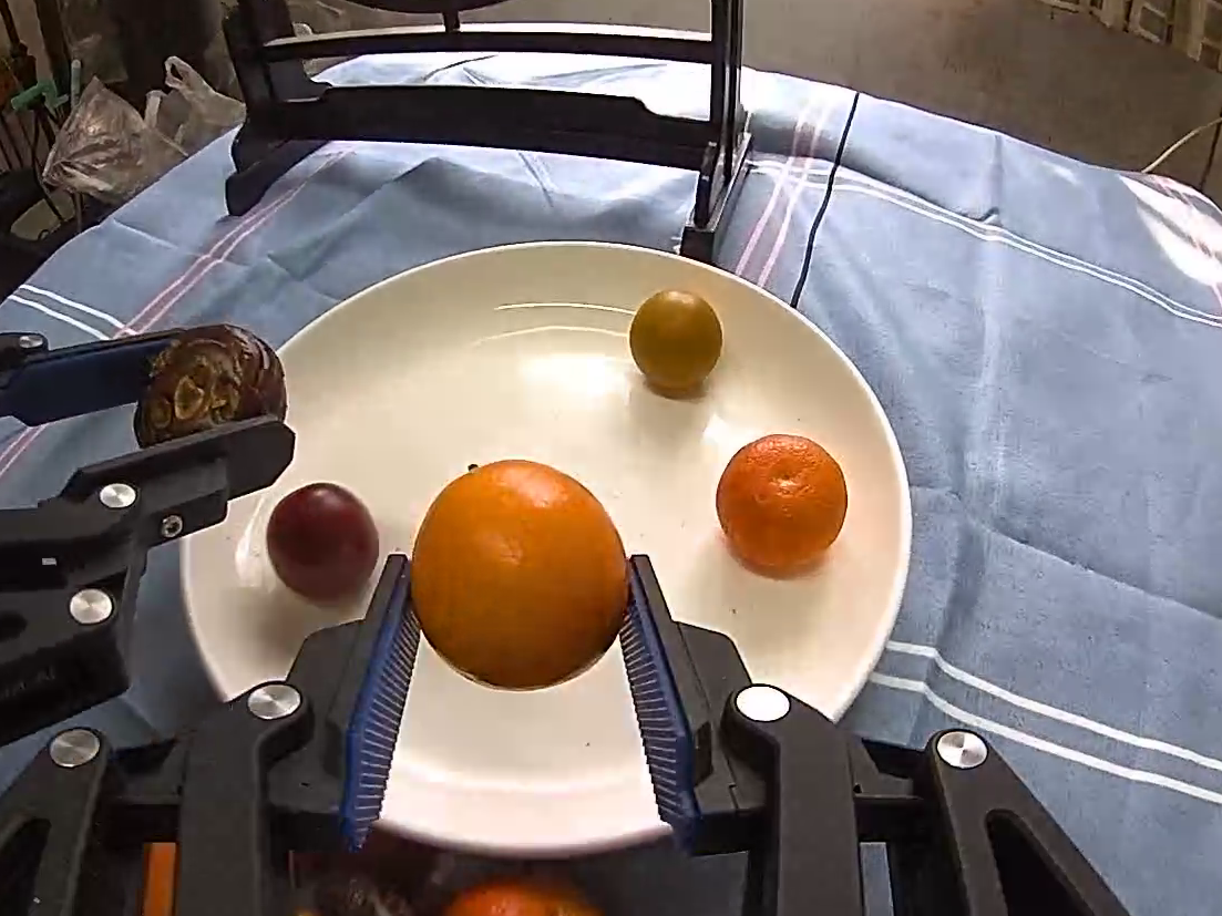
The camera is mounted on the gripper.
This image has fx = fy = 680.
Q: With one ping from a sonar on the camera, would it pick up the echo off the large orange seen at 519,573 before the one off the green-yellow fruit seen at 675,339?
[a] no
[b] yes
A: [b] yes
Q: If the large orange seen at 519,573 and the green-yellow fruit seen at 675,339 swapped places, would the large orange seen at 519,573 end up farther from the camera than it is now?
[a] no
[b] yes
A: [b] yes
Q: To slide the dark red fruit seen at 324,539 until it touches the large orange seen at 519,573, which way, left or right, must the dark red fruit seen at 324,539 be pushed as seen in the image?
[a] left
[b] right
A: [b] right
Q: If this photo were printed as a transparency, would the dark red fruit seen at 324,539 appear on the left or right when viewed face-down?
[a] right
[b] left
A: [a] right
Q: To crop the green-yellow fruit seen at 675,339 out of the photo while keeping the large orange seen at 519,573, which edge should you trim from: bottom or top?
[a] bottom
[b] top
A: [b] top
